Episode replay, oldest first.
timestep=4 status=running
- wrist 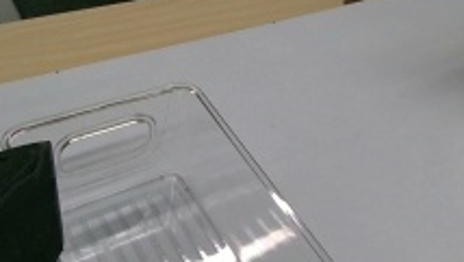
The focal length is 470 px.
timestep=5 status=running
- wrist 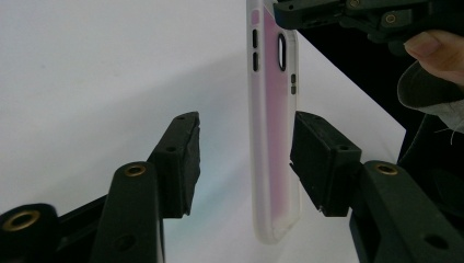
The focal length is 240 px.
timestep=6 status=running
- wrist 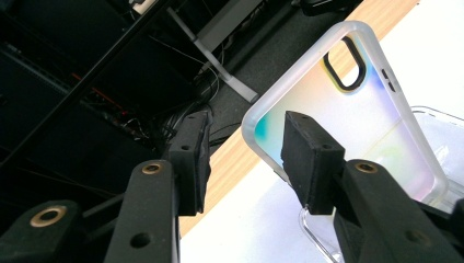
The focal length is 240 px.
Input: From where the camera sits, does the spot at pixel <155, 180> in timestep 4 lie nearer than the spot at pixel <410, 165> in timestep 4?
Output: Yep.
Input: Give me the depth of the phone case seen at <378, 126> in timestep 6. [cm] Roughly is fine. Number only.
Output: 14
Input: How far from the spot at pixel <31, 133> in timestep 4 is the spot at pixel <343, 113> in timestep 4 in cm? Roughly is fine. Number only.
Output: 23
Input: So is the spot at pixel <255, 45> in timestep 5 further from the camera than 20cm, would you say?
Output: Nope.
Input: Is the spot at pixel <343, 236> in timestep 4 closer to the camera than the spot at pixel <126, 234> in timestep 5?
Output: Nope.
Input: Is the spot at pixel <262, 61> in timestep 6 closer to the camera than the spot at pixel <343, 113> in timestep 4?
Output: Nope.
